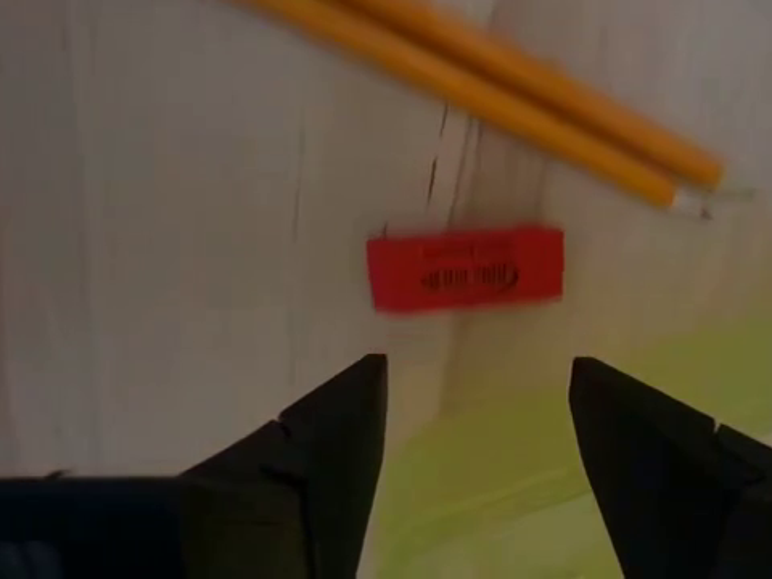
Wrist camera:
For the red eraser, give the up-or-down offset from the gripper's boresight in the wrist image.
Up: 0.014 meters
In 3D, how far are the fingertips from the orange pencil?
A. 0.072 meters
B. 0.101 meters
A. 0.072 meters
Give me the side offset to the red eraser, measured from the fingertips.
Left: 0.003 meters
